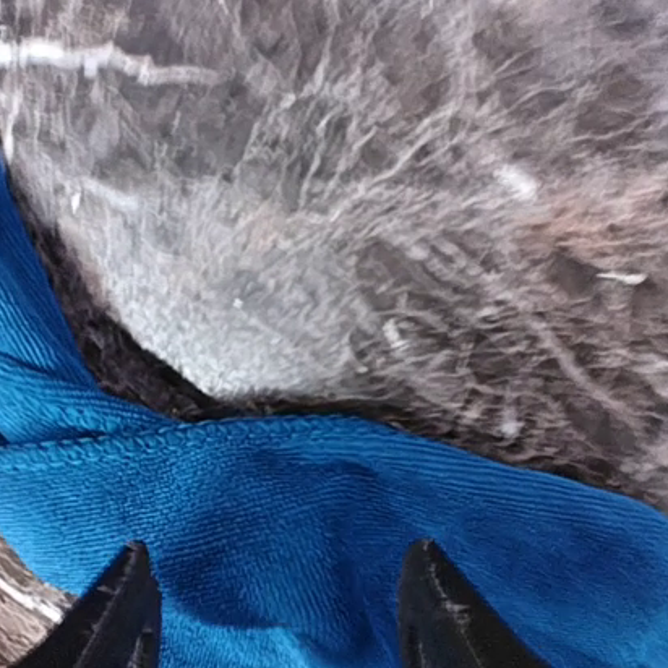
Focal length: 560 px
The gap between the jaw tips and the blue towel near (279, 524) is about 1.2 cm.
